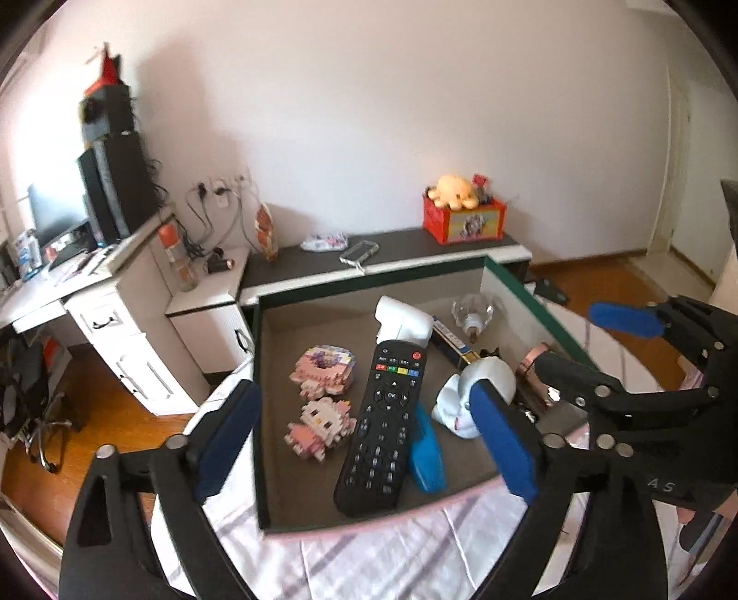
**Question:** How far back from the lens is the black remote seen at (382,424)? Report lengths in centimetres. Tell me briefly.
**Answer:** Roughly 19.4 cm.

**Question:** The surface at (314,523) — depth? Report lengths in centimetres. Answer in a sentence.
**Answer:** Its depth is about 15.3 cm.

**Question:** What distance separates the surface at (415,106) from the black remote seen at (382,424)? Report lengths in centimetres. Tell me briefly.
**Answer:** Straight line: 118.5 cm.

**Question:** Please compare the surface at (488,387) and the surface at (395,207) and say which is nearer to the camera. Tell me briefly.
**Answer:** Going with the surface at (488,387).

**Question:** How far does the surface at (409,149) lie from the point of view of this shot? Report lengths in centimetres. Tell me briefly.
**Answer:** 105.7 cm.

